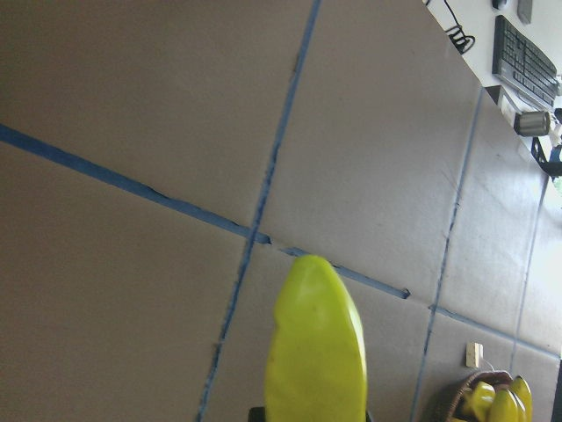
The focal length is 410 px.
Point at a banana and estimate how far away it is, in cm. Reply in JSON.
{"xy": [317, 368], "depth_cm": 12.0}
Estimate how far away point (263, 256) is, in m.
0.461
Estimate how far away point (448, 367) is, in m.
0.753
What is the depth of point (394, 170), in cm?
63.4
